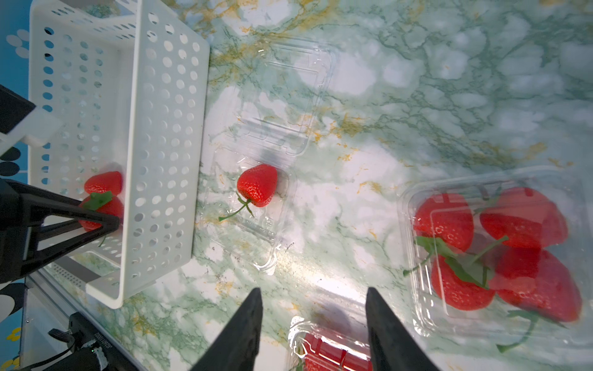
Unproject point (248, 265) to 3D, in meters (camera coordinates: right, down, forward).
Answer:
(-0.072, 0.095, 0.253)

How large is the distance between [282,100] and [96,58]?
0.308 m

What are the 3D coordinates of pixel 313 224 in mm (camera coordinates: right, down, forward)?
(6, 42, 218)

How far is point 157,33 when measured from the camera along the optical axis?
19.1 cm

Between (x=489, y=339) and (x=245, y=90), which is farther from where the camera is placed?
(x=245, y=90)

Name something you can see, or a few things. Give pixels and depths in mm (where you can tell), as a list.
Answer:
- clear container [320,323]
- open container [266,254]: 242 mm

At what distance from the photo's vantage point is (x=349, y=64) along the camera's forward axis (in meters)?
0.199

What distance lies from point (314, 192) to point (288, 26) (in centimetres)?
16.8

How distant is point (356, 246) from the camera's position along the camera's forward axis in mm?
202

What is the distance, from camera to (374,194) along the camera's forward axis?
0.195m

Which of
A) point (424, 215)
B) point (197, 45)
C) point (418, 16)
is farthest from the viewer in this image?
point (197, 45)

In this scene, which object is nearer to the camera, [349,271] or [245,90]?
[349,271]

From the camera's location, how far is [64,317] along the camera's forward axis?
16.65 inches

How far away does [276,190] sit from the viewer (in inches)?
9.22

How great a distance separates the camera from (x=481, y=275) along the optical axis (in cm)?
14.0

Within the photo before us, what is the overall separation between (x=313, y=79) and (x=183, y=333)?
369 millimetres

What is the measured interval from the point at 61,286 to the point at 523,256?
2.394 feet

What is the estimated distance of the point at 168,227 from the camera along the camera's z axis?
9.69 inches
